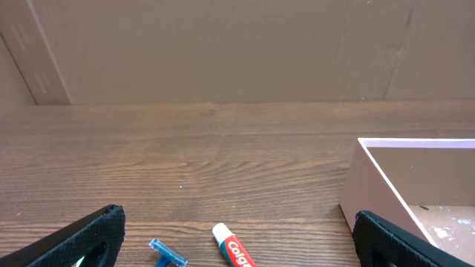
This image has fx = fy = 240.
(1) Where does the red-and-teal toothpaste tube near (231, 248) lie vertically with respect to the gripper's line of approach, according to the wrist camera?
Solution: Down 5.4 inches
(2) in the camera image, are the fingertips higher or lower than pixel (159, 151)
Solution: Lower
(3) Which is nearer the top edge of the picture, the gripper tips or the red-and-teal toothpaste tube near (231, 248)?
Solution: The gripper tips
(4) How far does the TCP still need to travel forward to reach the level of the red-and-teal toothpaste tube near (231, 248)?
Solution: 3.8 inches
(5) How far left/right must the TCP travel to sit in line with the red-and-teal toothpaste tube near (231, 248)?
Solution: Left 0.2 inches
